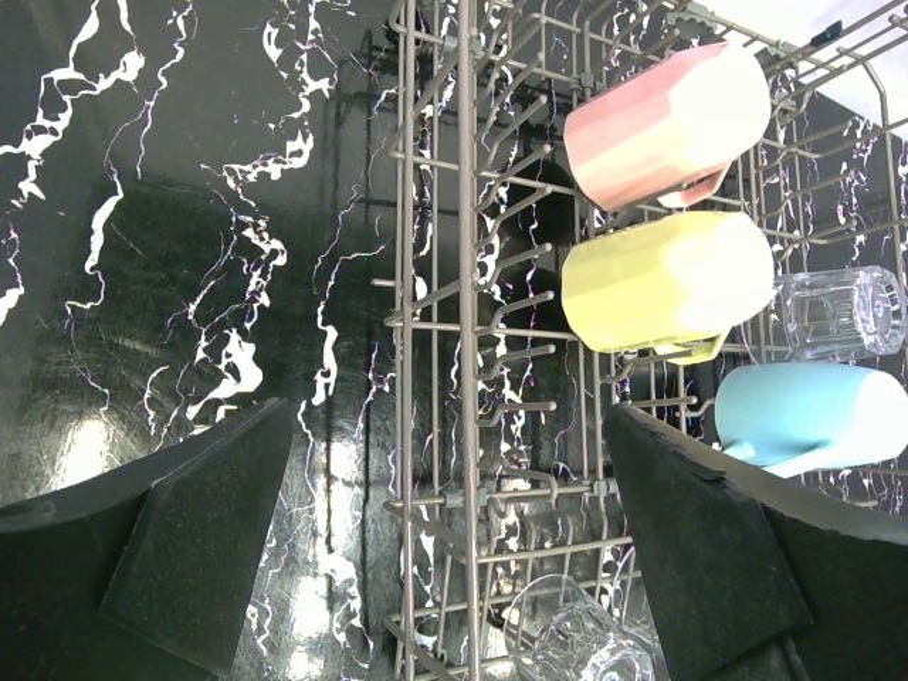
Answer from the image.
In standard image coordinates, where y grows downward, which of the blue cup or the pink mug has the smaller y value?
the pink mug
In top-left-origin pixel coordinates, is the y of the blue cup minus the y of the pink mug negative or positive?
positive
After a horizontal flip of this photo, the gripper would be on which side of the handle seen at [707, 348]: left or right?
right
